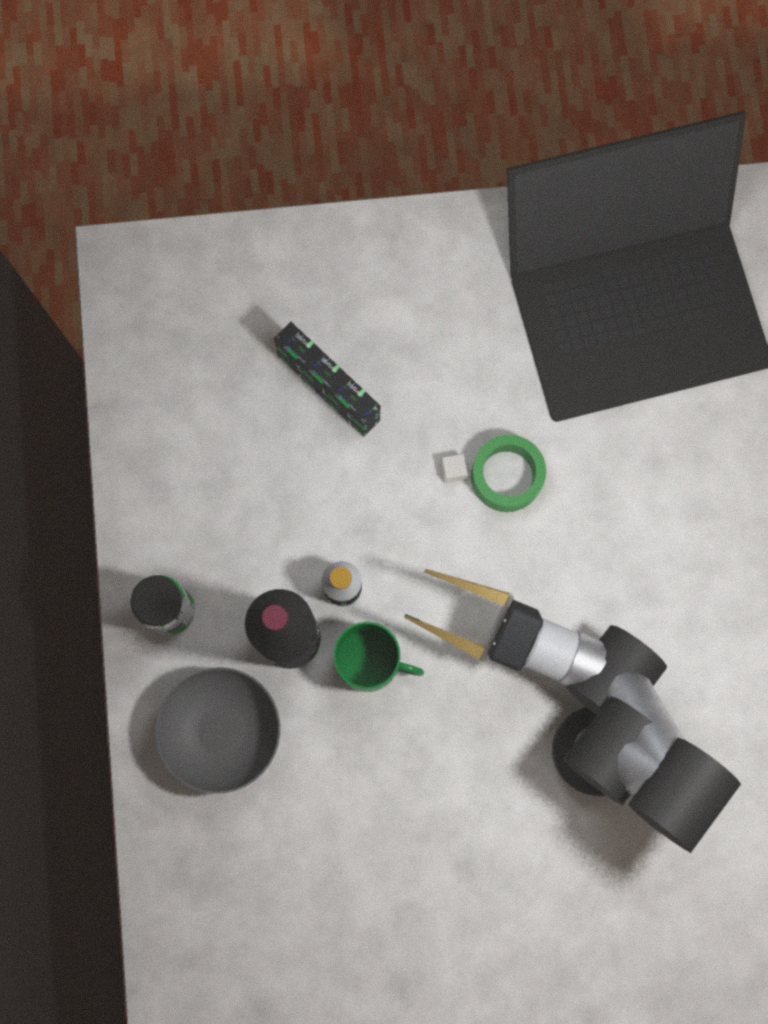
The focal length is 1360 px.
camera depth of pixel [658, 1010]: 1.9 m.
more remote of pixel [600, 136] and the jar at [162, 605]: Pixel [600, 136].
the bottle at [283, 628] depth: 1.7 m.
